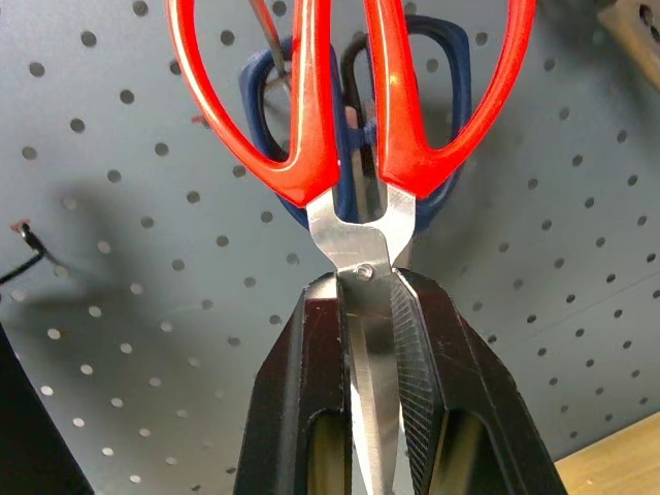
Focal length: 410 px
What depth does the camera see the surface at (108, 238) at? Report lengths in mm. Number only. 212
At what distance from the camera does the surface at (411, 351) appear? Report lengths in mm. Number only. 76
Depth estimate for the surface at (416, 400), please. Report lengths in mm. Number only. 72
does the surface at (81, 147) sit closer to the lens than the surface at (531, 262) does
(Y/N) Y
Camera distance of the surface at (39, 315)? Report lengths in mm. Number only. 223
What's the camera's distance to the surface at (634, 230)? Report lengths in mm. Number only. 240
